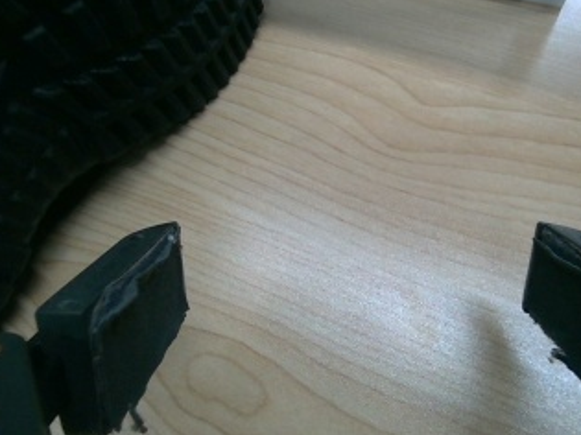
Operator: From where this photo was taken, how far away is point x=272, y=277? [cm] No need to be exact.
Robot: About 13 cm.
Operator: Point x=137, y=172 — depth? [cm] No need to be exact.
Robot: About 15 cm from the camera.
Operator: For this image, determine the depth of point x=260, y=386. [cm] No need to be exact.
Robot: Looks like 11 cm.
Operator: Check: point x=373, y=170 nearer than 20 cm to camera? True or false?
Robot: true
Operator: How far is point x=137, y=172 from point x=272, y=277? [cm] No need to be exact.
Robot: About 7 cm.
Operator: what depth is point x=373, y=421 at
[cm] No need to be exact.
Robot: 10 cm.
Operator: please estimate depth for point x=32, y=93
[cm] No need to be exact.
Robot: It's roughly 11 cm from the lens.
Operator: What's the depth of point x=362, y=185 in this frame? [cm] No need to be exact.
Robot: Point x=362, y=185 sits about 14 cm away.
